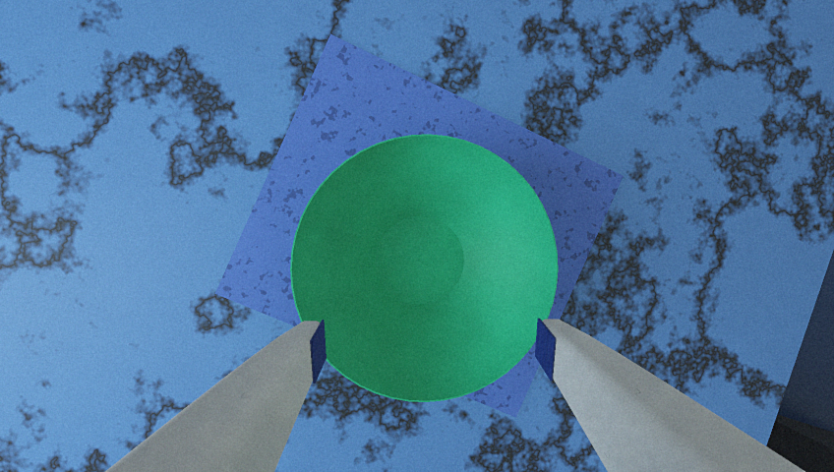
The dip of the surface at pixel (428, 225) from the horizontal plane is 0°.
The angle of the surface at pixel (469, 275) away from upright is 50°.
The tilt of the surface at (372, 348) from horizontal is 50°.
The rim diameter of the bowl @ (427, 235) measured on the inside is 23.3 cm.
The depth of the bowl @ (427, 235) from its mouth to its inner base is 8.2 cm.
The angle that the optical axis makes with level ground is 86°.
